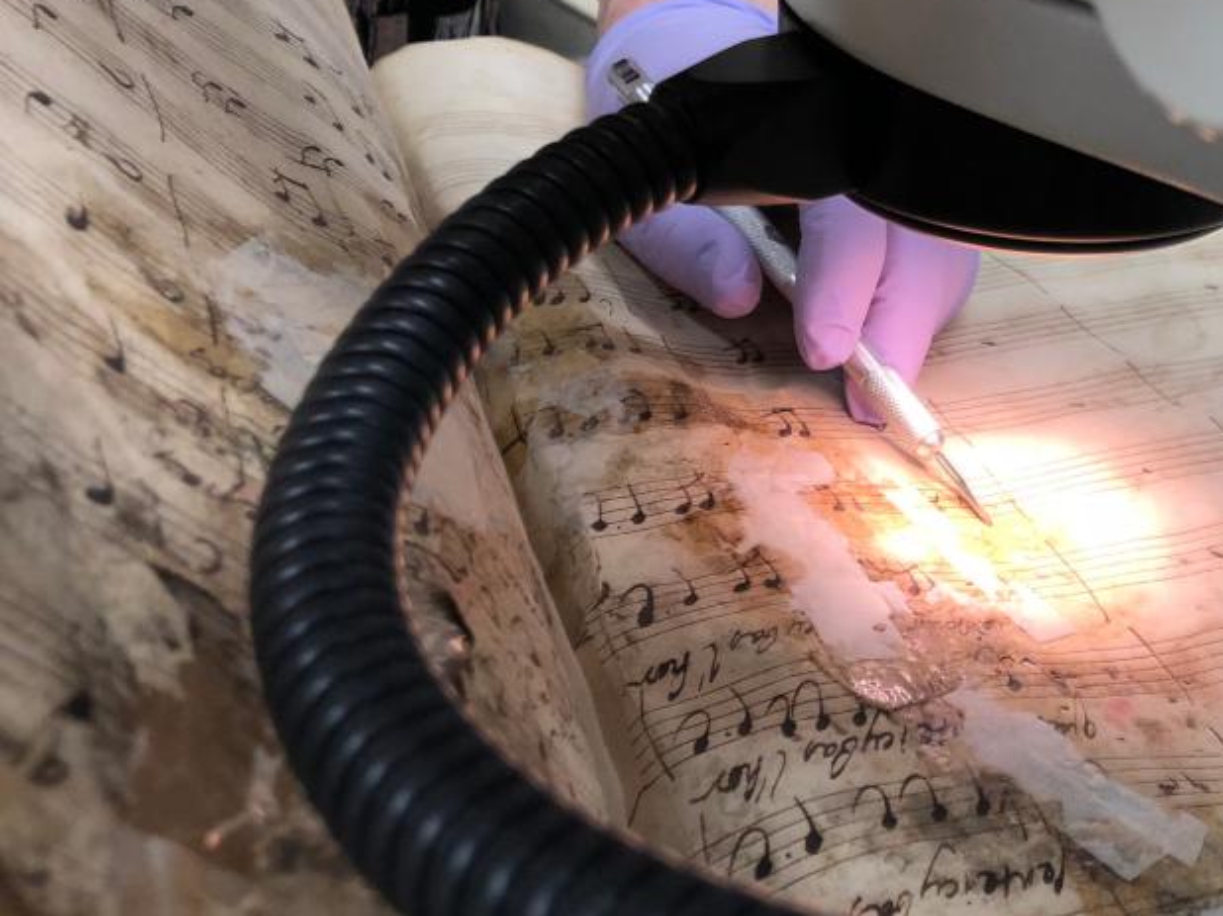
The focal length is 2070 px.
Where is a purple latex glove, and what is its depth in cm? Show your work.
Pixel: (832, 230)
Edges: (610, 28), (919, 368)
Apparent span = √((919 − 610)² + (368 − 28)²) = 459 px
Real span ≈ 16.0 cm
Distance = focal length × real span ÷ apparent span = 2070 × 16.0 ÷ 459 = 72.2 cm
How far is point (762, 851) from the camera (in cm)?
53.6
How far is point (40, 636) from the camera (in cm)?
43.4
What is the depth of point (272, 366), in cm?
51.0
